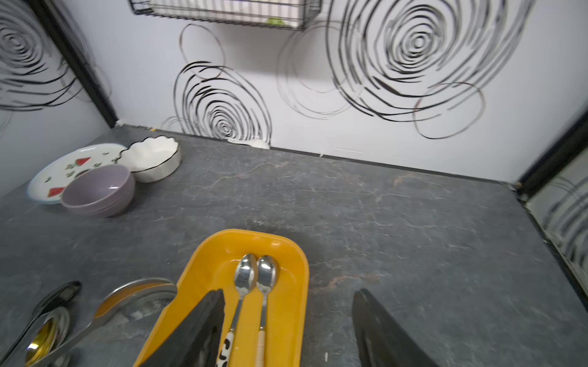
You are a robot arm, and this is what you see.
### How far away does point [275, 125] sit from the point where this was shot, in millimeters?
Estimated at 576 mm.

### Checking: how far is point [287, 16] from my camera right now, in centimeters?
Its depth is about 25.9 cm.

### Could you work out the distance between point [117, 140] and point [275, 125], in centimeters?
roughly 49.3 cm

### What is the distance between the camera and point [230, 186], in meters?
Close to 0.478 m.

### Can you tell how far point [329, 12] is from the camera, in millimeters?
Looks like 395 mm.

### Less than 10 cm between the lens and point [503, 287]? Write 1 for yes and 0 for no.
0

